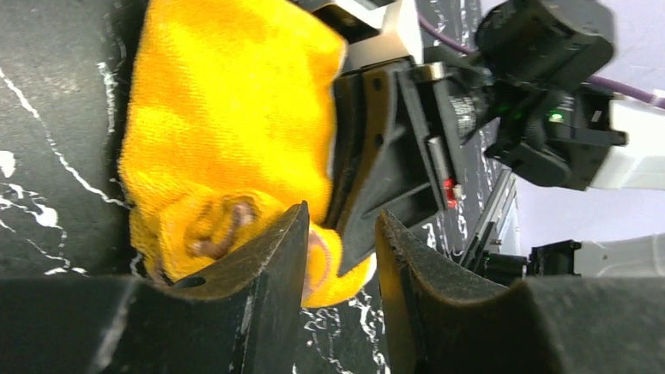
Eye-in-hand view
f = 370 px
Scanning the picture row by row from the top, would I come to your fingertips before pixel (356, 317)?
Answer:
Yes.
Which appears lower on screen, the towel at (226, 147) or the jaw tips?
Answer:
In the 2D image, the jaw tips appear lower than the towel at (226, 147).
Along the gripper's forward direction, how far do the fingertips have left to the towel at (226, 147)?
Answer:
3.3 centimetres from the fingertips.
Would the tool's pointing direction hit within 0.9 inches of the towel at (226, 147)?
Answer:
no
